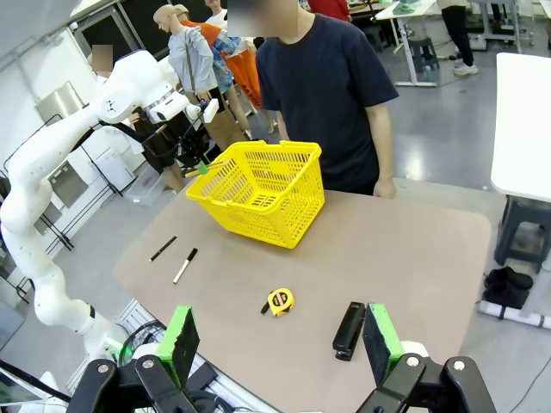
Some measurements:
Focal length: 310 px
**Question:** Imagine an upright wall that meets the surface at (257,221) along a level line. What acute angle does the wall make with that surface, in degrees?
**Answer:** around 8 degrees

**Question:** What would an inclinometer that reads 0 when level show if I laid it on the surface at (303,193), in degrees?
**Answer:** around 82 degrees

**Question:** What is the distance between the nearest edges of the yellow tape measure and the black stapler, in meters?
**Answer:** around 0.139 m

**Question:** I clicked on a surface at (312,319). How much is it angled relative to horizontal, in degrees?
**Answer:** around 0 degrees

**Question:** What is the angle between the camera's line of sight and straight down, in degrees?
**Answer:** around 53 degrees

